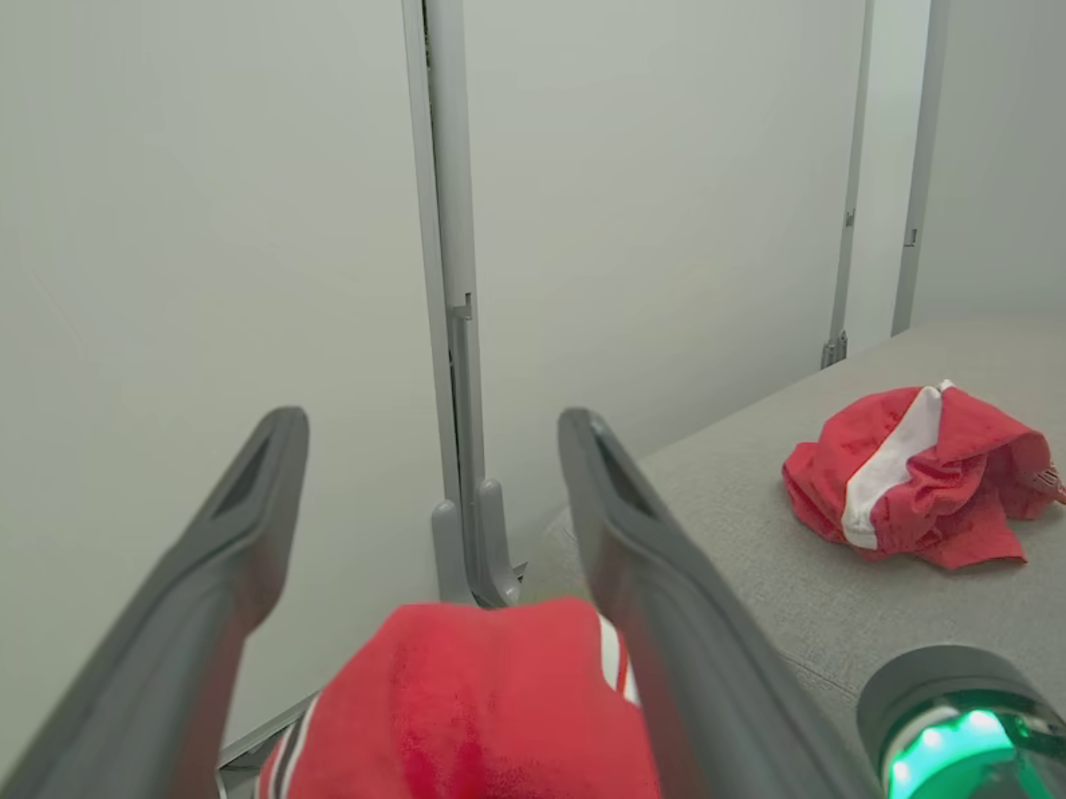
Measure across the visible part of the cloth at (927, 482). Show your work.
Actual span ≈ 12.0 cm
Edge pixels: (888, 554), (973, 399)
Apparent span = √((973 - 888)² + (554 - 399)²) = 177 px
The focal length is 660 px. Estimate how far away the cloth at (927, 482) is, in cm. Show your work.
Distance = focal length · actual span / apparent span = 660 · 12.0 / 177 = 44.7 cm
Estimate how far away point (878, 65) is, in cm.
122.1
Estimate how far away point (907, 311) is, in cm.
129.3
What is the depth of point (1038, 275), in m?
1.099
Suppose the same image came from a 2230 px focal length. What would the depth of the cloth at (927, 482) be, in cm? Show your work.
Distance = focal length · actual span / apparent span = 2230 · 12.0 / 177 = 151.2 cm
